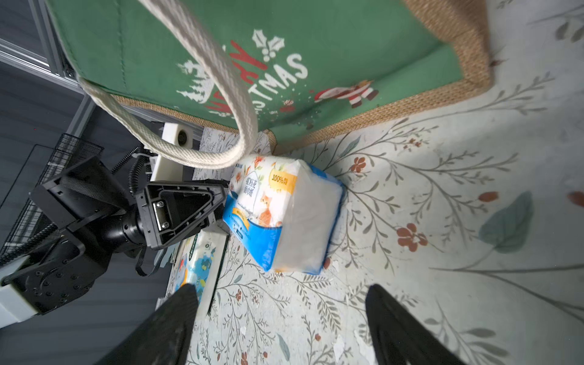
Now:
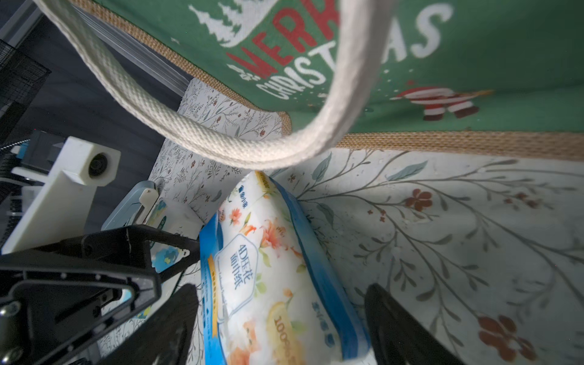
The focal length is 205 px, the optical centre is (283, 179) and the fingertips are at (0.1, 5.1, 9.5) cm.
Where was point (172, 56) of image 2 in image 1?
[179, 114]
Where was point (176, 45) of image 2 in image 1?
[178, 108]
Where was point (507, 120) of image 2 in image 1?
[395, 93]
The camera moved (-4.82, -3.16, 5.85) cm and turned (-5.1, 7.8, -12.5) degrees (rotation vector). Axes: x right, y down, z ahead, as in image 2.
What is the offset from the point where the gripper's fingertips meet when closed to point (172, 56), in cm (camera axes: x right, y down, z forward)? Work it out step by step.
In image 1: (179, 114)
Lens distortion: small
Corrected for the turn = (179, 114) rotated by (5.1, -7.8, 12.5) degrees = (157, 60)
Shift in x = 157 - 172 = -15 px
Pixels from centre = 157 - 283 = -126 px
Depth = (focal length · move right - pixels from centre · move ahead) / shift = (205 · (-4.82) - (-126) · 5.85) / (-15) = (-988.1 - (-737.1)) / (-15) = -251 / (-15) = 16.7 cm
Right of the camera ≈ -9.0 cm
Down from the camera ≈ -9.4 cm
Offset = (right, down, depth) - fingertips = (-9.0, -9.4, 16.7) - (0.1, 5.1, 9.5) = (-9.1, -14.5, 7.2) cm
Would the fingertips close on that exact spot? no
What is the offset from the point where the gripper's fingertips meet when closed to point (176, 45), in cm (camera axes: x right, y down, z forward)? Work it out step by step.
In image 1: (178, 108)
Lens distortion: small, but non-square pixels can throw off triangulation
Depth by eye ≈ 13.9 cm
Right of the camera ≈ -7.2 cm
Down from the camera ≈ -8.5 cm
Offset = (right, down, depth) - fingertips = (-7.2, -8.5, 13.9) - (0.1, 5.1, 9.5) = (-7.3, -13.6, 4.4) cm
Would the fingertips close on that exact spot? no
